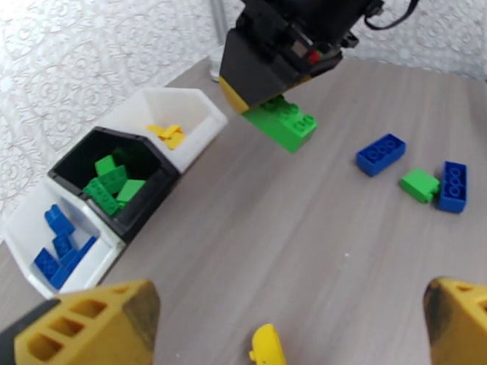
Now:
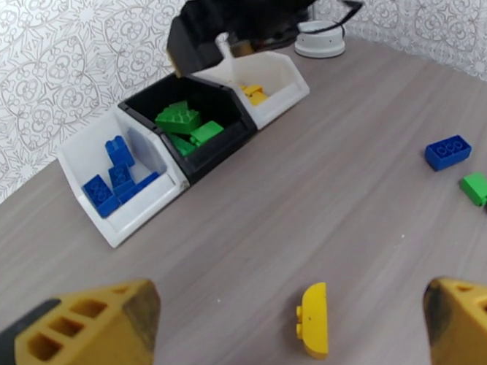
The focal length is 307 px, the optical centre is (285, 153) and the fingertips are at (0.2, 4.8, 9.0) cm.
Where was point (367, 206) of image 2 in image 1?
[304, 231]
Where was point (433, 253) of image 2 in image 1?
[383, 265]
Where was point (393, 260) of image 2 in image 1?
[341, 283]
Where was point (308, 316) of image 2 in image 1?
[262, 360]
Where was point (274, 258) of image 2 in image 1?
[220, 305]
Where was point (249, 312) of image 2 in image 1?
[208, 362]
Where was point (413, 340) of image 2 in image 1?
[381, 359]
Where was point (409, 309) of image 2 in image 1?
[369, 329]
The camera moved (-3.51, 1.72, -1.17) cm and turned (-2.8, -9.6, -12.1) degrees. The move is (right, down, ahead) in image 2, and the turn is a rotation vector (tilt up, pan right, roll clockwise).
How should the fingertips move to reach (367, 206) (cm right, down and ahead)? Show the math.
Same point in image 1: (304, 231)
Lens distortion: small, but the point shifts too little to triangulate reliably
Depth ≈ 33.1 cm
Right of the camera ≈ 9.2 cm
Down from the camera ≈ 5.9 cm
Offset = (right, down, depth) − fingertips = (9.2, 5.9, 33.1) − (0.2, 4.8, 9.0) = (9.0, 1.1, 24.1) cm
If I closed now, would that point be between the fingertips? no
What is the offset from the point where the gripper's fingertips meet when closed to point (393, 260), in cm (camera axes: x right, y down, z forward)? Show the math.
Same point in image 1: (341, 283)
Lens distortion: too large to triangulate
Depth ≈ 27.5 cm
Right of the camera ≈ 10.7 cm
Down from the camera ≈ 10.6 cm
Offset = (right, down, depth) − fingertips = (10.7, 10.6, 27.5) − (0.2, 4.8, 9.0) = (10.5, 5.8, 18.5) cm
If I closed now, would that point be between the fingertips? no
